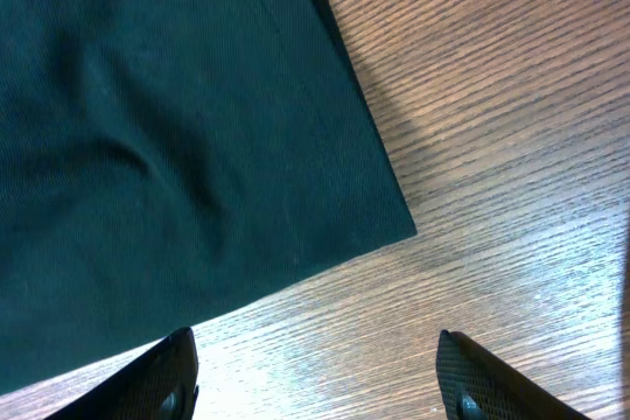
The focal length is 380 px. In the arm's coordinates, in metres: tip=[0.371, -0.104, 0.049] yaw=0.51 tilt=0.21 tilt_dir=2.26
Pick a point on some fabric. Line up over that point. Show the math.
Fabric: pixel (174, 175)
Spot straight below the gripper: (331, 261)
Error right in the picture ≈ -0.063 m
Error up in the picture ≈ 0.035 m
Picture right, in the arm's axes = (cos(yaw), sin(yaw)) = (cos(0.51), sin(0.51)) = (0.873, 0.488)
Picture up, in the arm's axes = (-sin(yaw), cos(yaw)) = (-0.488, 0.873)
Move = error right * picture right + error up * picture up = -0.063 * (0.873, 0.488) + 0.035 * (-0.488, 0.873) = (-0.072, 0.000) m
New position = tip + move = (0.371, -0.104) + (-0.072, 0.000) = (0.299, -0.104) m
Distance to move = sqrt((-0.072)^2 + 0.000^2) = 0.072 m
Lined up before the move (within 0.02 m)? 0.072 >= 0.02, so no
